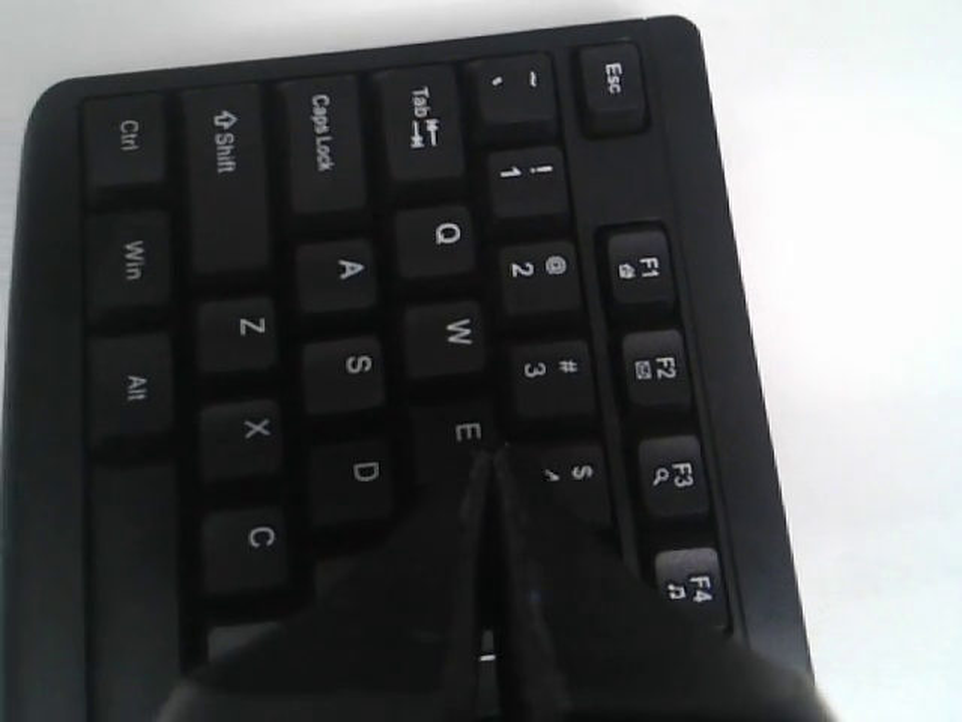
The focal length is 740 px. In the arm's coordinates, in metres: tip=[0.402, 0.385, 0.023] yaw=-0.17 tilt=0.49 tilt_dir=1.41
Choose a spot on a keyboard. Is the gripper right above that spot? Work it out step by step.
Keyboard: at (308, 279)
Spot straight below the gripper: (487, 529)
Gap right in the picture ≈ -0.033 m
Gap up in the picture ≈ 0.045 m
Picture right, in the arm's axes = (cos(yaw), sin(yaw)) = (cos(-0.17), sin(-0.17)) = (0.986, -0.169)
Picture up, in the arm's axes = (-sin(yaw), cos(yaw)) = (0.169, 0.986)
Move = gap right * picture right + gap up * picture up = -0.033 * (0.986, -0.169) + 0.045 * (0.169, 0.986) = (-0.025, 0.050) m
Target = tip + move = (0.402, 0.385) + (-0.025, 0.050) = (0.377, 0.435) m
Distance to move = sqrt((-0.025)^2 + 0.050^2) = 0.056 m
Lined up (within 0.02 m)? 0.056 >= 0.02, so no
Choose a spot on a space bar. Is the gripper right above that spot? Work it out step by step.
Space bar: at (136, 617)
Spot straight below the gripper: (487, 529)
Gap right in the picture ≈ -0.060 m
Gap up in the picture ≈ -0.015 m
Picture right, in the arm's axes = (cos(yaw), sin(yaw)) = (cos(-0.17), sin(-0.17)) = (0.986, -0.169)
Picture up, in the arm's axes = (-sin(yaw), cos(yaw)) = (0.169, 0.986)
Move = gap right * picture right + gap up * picture up = -0.060 * (0.986, -0.169) + (-0.015) * (0.169, 0.986) = (-0.062, -0.005) m
Target = tip + move = (0.402, 0.385) + (-0.062, -0.005) = (0.340, 0.380) m
Distance to move = sqrt((-0.062)^2 + (-0.005)^2) = 0.062 m
Lined up (within 0.02 m)? 0.062 >= 0.02, so no
